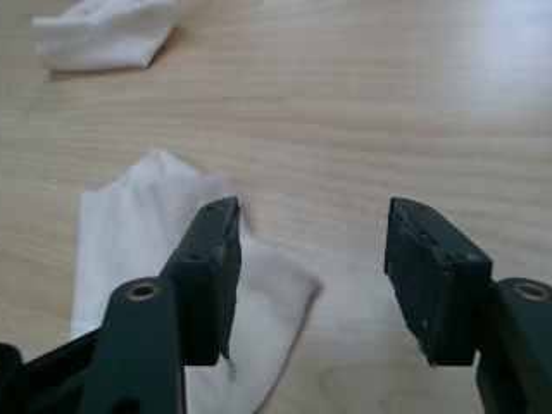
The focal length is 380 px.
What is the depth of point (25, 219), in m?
0.21
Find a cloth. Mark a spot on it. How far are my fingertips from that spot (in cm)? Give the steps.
Where the fingertips would meet: at (313, 228), depth ≈ 11.2 cm
Cloth: at (107, 35), depth ≈ 24.8 cm
Ahead = object depth − fingertip depth = 24.8 − 11.2 = 13.6 cm
Right of the fingertips ≈ -12.6 cm
Down from the fingertips ≈ -12.0 cm
Total distance = √(ahead² + right² + down²) = √(13.6² + (-12.6)² + (-12.0)²) = 22.1 cm
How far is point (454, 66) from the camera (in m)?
0.18
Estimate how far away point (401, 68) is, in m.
0.19
